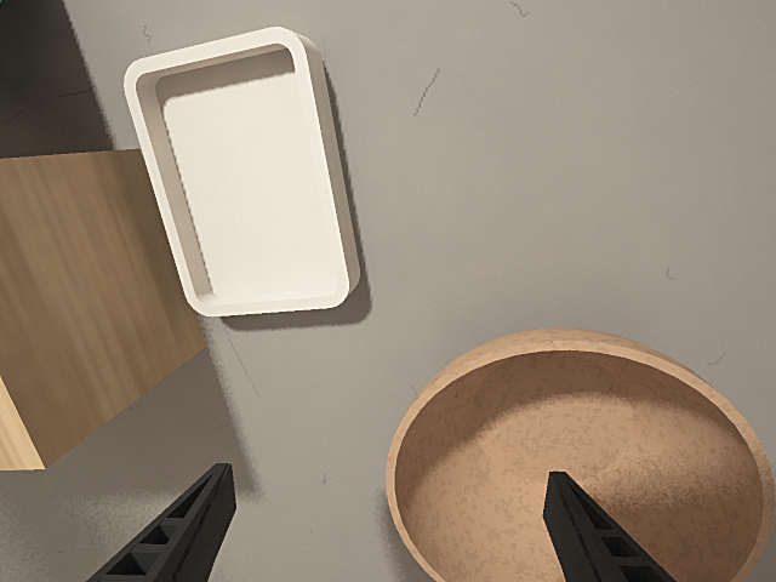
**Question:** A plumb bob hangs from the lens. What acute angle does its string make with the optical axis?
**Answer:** Roughly 23°.

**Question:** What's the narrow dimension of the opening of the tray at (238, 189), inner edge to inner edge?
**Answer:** Roughly 4.6 centimeters.

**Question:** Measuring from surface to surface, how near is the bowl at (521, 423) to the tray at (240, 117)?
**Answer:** Roughly 3.5 centimeters.

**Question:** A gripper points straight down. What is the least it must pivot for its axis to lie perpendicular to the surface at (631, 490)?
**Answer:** Roughly 53°.

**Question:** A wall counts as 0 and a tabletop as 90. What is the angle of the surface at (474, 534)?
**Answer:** Roughly 27°.

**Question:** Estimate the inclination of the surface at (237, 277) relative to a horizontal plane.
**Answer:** Roughly 0°.

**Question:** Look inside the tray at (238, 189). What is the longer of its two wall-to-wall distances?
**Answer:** Roughly 6.6 centimeters.

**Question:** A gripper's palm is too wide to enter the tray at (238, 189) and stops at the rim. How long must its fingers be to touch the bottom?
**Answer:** Roughly 0.8 centimeters.

